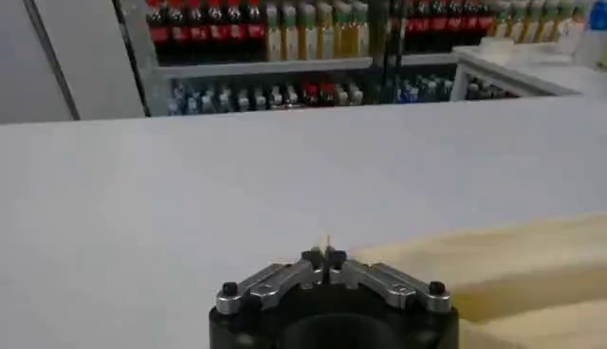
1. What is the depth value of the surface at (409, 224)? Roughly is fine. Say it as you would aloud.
Thirty-two centimetres.
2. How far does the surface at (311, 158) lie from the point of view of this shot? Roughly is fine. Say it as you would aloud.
Forty-four centimetres.
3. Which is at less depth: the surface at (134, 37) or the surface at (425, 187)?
The surface at (425, 187).
